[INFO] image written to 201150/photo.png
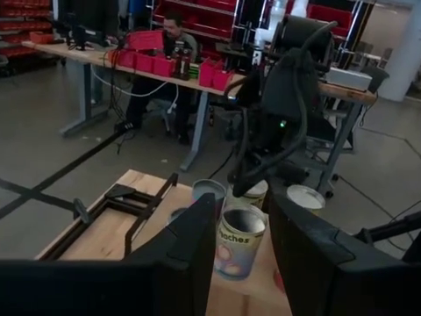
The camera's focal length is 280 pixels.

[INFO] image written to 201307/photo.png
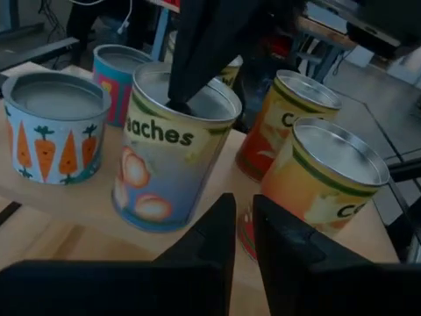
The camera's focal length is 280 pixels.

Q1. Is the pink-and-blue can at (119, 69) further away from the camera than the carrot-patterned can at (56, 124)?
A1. yes

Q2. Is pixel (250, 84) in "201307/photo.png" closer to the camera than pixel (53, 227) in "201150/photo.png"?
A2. no

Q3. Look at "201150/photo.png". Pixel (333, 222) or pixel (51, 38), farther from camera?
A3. pixel (51, 38)

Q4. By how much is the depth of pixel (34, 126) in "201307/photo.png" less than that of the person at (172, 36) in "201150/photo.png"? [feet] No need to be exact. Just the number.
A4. 7

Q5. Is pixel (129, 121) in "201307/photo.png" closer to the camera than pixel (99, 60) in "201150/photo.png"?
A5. yes

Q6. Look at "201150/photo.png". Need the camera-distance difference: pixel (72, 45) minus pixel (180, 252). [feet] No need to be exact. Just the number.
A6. 8

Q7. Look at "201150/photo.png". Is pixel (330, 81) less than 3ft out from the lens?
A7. no

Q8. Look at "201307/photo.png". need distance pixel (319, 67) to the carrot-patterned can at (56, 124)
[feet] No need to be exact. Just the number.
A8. 7

